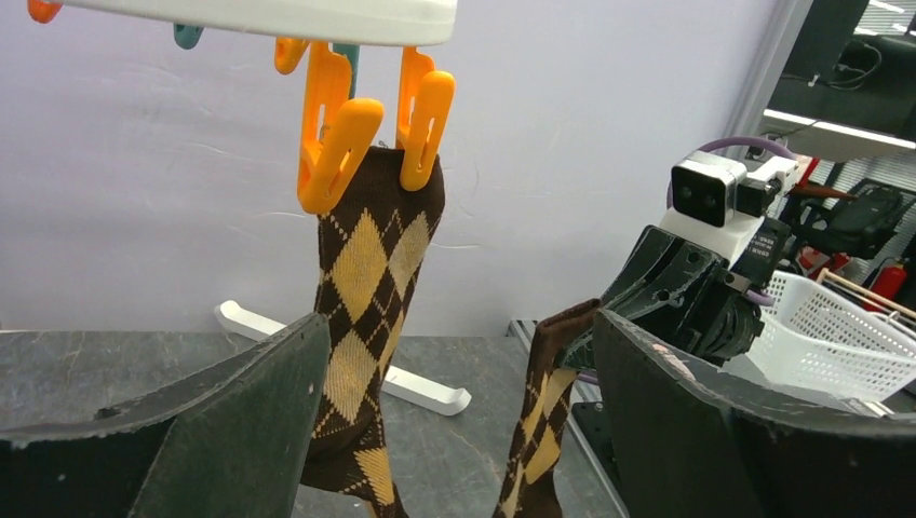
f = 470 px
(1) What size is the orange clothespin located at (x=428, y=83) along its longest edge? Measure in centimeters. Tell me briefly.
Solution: Estimated 5.7 cm.
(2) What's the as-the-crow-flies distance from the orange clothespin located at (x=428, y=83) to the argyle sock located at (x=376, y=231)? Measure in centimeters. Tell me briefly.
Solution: Somewhere around 6.8 cm.
